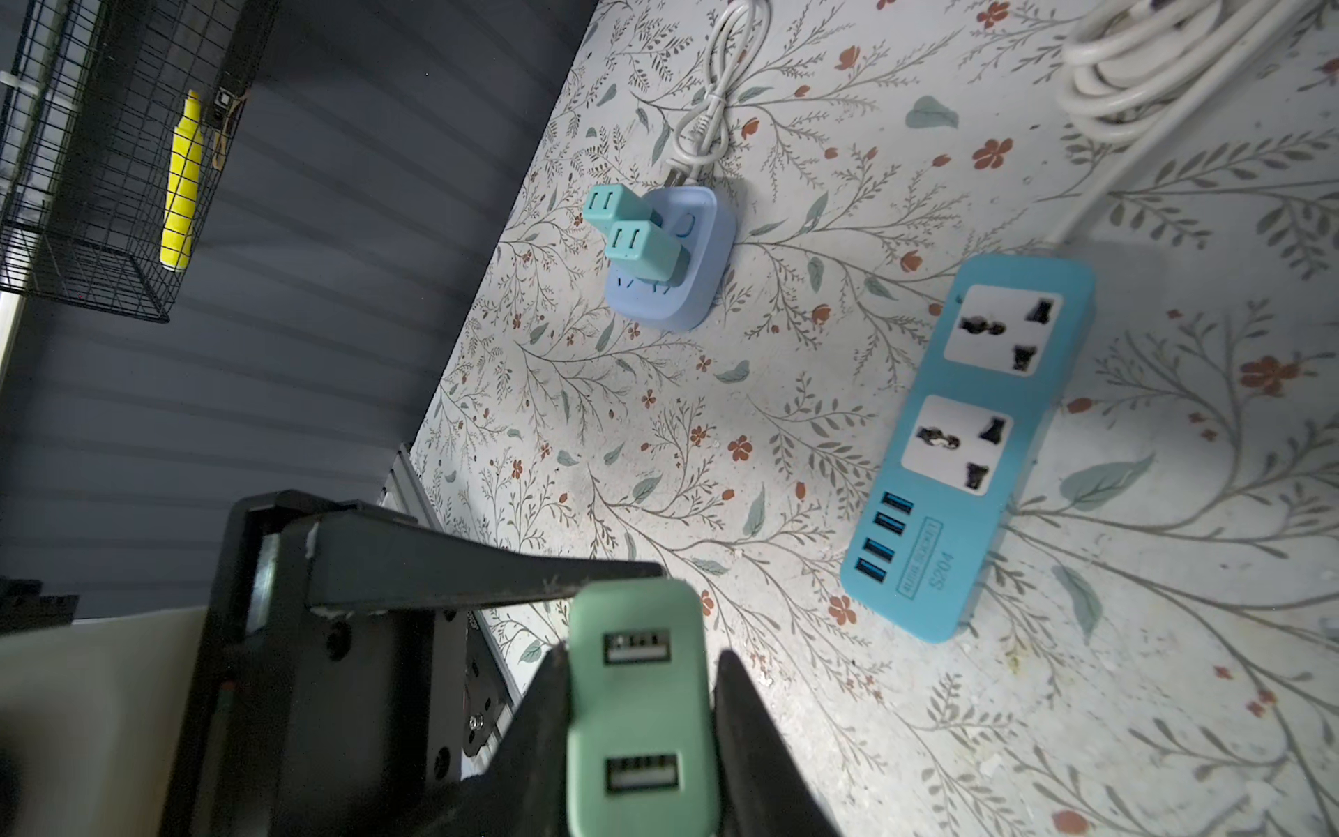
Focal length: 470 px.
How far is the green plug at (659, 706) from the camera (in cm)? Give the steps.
Real span ≈ 2.4 cm
Opposite edges: (571, 706), (710, 706)
Apparent span = 710 - 571 = 139 px
Depth = focal length · real span / apparent span = 470 · 2.4 / 139 = 8.1 cm
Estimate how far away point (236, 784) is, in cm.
9.1
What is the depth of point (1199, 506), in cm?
17.3
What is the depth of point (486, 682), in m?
0.424
